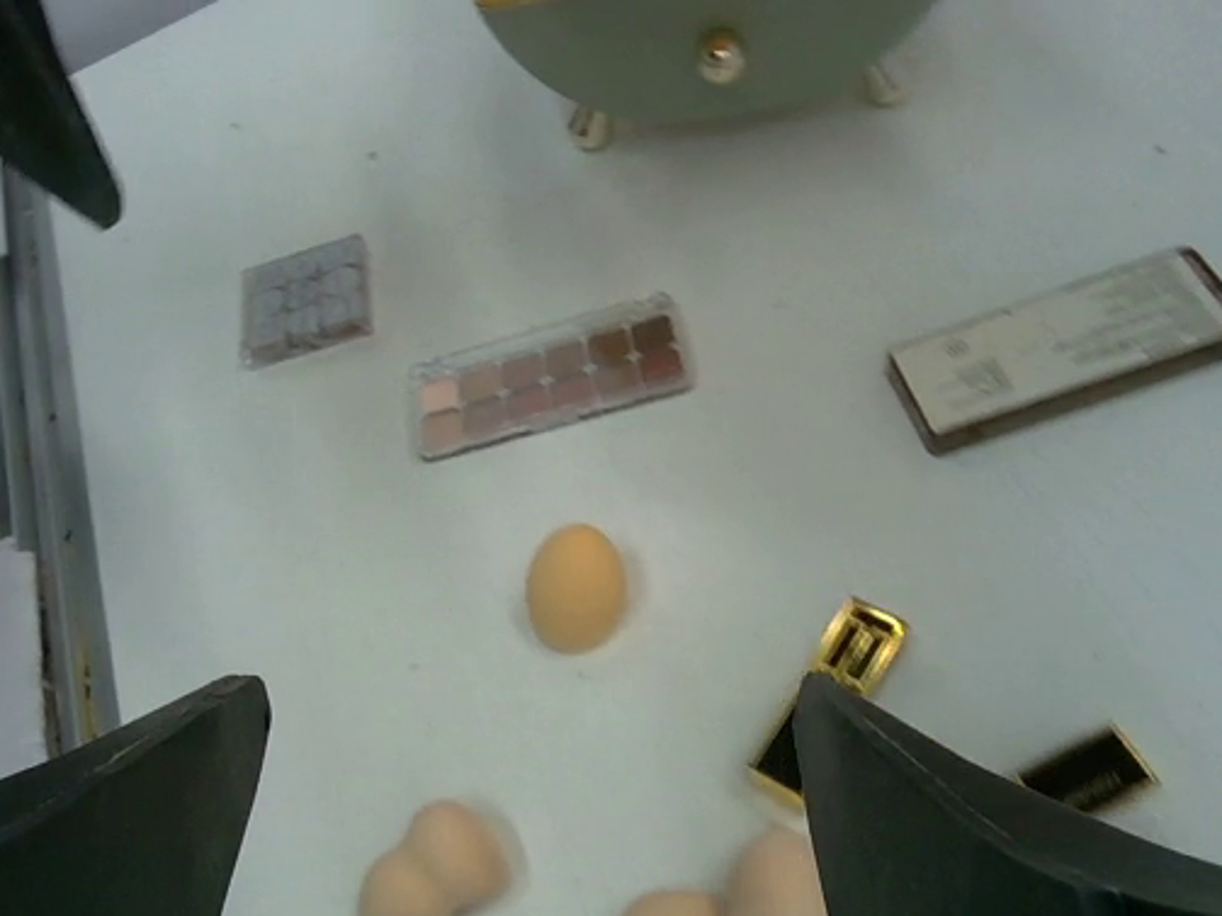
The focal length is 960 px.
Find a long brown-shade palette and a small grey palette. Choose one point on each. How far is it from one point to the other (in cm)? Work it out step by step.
Long brown-shade palette: at (552, 375), depth ≈ 44.2 cm
Small grey palette: at (307, 300), depth ≈ 50.4 cm
Difference across the image ≈ 14.2 cm
Depth difference = 50.4 − 44.2 = 6.2 cm
Straight-line distance = √(difference across the image² + depth difference²) = √(14.2² + 6.2²) = 15.5 cm
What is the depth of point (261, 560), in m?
0.443
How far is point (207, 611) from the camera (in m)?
0.438
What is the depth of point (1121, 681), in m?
0.326
